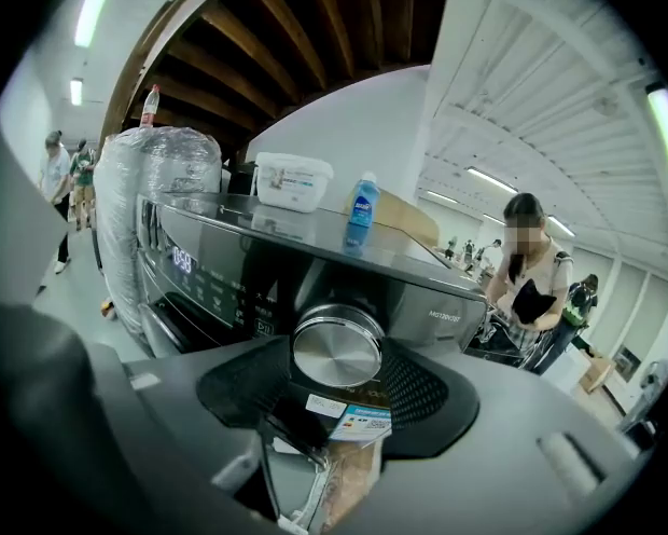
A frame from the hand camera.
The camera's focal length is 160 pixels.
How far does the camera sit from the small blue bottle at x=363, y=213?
12.7 inches
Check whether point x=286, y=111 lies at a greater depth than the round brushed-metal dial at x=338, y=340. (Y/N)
Y
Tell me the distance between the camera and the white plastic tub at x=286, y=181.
11.6 inches
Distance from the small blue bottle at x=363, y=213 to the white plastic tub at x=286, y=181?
6.7 inches
